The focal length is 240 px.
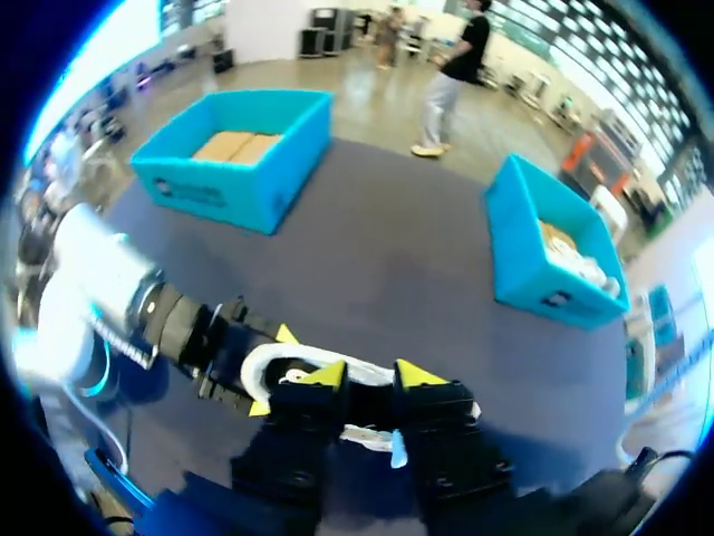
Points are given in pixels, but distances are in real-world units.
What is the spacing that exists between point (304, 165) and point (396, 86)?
146.28 inches

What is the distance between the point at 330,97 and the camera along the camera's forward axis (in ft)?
1.246

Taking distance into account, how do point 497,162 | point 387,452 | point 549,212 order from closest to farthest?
point 387,452 → point 549,212 → point 497,162

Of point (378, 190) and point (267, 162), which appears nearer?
point (267, 162)

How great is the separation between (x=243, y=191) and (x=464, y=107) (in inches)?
156.83

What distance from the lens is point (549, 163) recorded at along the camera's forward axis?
2654mm

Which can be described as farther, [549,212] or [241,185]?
[549,212]

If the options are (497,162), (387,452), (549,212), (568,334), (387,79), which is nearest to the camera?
(387,452)

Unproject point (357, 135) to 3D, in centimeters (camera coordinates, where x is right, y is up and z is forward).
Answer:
(-13.9, 128.8, 191.0)

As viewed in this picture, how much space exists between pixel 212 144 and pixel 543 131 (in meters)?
6.310

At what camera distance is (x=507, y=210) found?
40.2 centimetres

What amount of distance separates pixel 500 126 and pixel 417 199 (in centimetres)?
376.9

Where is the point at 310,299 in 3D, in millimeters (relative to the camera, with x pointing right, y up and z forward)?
(-90, -37, 332)

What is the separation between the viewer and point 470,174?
1.872m

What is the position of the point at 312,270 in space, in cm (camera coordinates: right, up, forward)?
(-9.1, 0.6, 35.3)

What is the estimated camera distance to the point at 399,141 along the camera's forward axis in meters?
1.973

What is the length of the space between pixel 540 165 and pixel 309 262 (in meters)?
3.629

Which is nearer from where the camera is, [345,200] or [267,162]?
[267,162]

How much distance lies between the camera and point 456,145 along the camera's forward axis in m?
2.099

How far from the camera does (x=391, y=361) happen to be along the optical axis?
31.2 cm

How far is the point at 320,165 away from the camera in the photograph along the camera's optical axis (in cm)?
46.5

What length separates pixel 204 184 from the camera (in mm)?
277

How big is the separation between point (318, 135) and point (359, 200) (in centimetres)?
16.7
